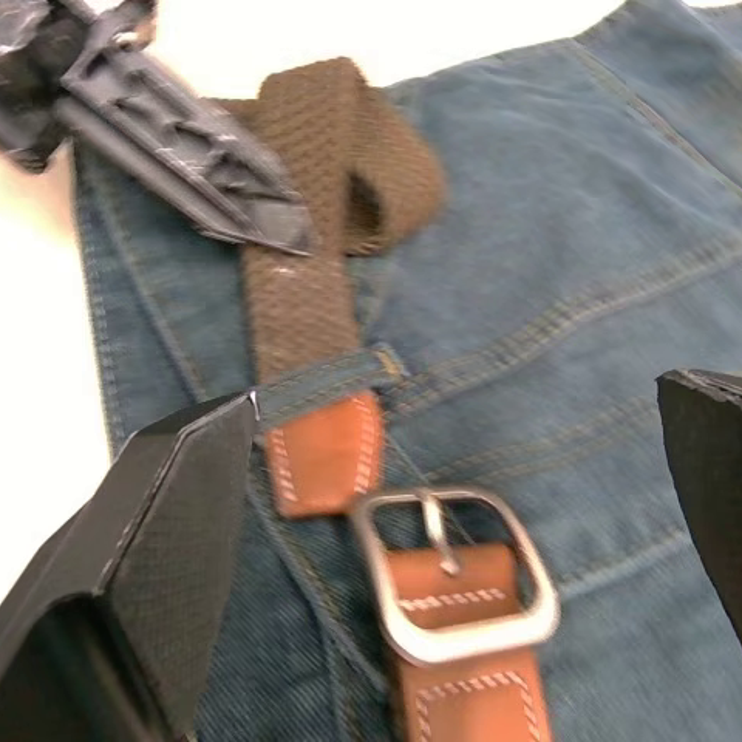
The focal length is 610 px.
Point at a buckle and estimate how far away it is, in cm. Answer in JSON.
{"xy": [444, 645], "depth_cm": 12.2}
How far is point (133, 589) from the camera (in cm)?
6.1
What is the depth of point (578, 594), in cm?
14.9
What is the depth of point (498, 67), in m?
0.28
